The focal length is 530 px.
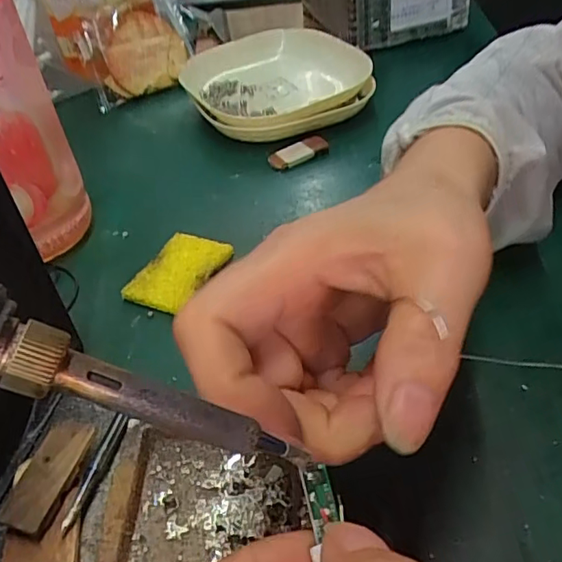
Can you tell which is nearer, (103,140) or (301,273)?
(301,273)

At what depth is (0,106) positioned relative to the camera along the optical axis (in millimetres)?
257

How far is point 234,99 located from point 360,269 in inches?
13.01

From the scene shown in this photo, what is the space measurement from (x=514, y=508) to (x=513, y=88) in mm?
193

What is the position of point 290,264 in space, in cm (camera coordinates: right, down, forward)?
(0.3, -0.5, 15.1)

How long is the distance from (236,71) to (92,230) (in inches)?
8.58

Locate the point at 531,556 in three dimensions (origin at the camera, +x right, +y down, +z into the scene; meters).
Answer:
(0.086, 0.094, 0.182)

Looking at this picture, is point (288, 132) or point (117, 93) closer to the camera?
point (288, 132)

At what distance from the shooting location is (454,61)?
0.563m

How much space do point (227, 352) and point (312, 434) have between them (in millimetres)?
37

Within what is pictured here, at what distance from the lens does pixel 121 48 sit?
0.466m

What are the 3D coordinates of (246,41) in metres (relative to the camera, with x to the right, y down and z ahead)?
(-0.032, -0.219, 0.484)

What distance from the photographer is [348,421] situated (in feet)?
0.508

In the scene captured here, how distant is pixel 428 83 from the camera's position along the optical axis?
0.550 m

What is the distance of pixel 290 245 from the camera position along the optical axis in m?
0.153

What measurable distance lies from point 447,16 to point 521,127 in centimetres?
36.1

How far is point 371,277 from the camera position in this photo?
15.7cm

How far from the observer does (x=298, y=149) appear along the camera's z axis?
387 mm

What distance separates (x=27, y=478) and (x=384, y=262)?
149mm

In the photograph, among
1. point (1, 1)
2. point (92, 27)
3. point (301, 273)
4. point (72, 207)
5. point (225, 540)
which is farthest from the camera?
point (92, 27)

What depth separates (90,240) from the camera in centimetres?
33.1

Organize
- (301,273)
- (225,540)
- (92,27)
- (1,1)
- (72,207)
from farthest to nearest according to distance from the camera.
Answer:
(92,27) > (72,207) > (1,1) > (225,540) > (301,273)

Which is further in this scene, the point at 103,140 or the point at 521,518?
the point at 103,140
